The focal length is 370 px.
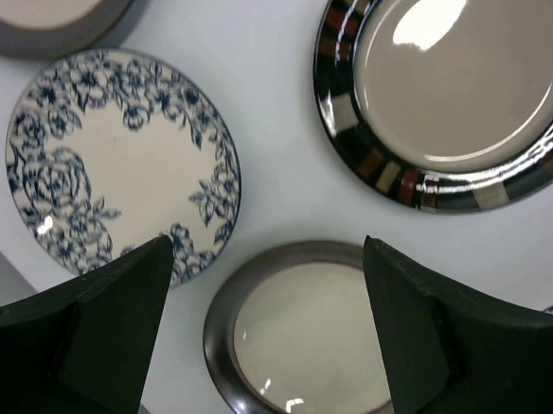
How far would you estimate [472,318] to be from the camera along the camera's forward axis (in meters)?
0.068

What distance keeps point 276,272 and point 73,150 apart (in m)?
0.218

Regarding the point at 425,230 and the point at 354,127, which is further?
the point at 425,230

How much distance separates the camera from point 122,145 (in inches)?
13.14

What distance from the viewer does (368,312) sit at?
1.134ft

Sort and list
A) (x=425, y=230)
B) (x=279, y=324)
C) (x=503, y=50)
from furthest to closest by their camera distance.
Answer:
(x=279, y=324)
(x=425, y=230)
(x=503, y=50)

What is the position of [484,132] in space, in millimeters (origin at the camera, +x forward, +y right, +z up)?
(290, 166, 59)

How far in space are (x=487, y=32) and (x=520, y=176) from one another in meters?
0.113

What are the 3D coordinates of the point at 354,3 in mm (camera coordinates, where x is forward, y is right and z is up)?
(269, 58, 151)

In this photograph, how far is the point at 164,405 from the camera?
1.359 feet

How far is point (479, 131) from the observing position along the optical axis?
29.0 cm

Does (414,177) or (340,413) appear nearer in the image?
(414,177)

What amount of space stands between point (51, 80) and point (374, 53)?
270mm

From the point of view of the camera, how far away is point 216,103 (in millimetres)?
320

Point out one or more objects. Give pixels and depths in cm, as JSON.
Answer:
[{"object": "white-blue floral plate", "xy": [118, 158], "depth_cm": 33.8}]

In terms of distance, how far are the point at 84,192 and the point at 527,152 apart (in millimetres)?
384

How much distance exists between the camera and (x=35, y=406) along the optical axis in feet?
0.235

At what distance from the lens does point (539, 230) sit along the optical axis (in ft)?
1.021
